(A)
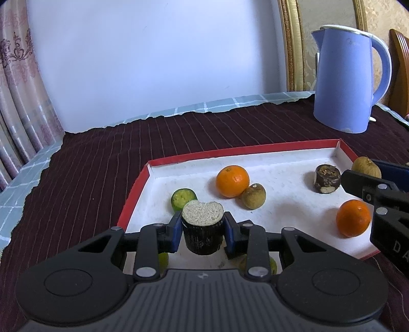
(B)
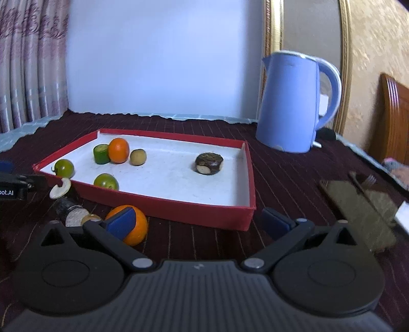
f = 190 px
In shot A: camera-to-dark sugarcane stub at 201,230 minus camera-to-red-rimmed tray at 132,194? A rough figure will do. -109 millimeters.
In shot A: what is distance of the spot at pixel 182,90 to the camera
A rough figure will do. 792 millimeters.
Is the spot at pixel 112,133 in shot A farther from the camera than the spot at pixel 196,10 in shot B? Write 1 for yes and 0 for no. 0
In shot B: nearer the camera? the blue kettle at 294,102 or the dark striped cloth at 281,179 The dark striped cloth.
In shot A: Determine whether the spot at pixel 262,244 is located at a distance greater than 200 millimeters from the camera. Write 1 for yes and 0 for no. 0
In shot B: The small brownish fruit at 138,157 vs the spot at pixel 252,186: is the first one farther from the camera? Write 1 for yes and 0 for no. 1
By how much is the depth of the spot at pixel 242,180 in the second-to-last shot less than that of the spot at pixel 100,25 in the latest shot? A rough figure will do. 576 millimeters.
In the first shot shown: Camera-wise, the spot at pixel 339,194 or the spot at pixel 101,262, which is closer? The spot at pixel 101,262.
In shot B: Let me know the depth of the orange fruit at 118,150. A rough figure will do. 298 millimeters.
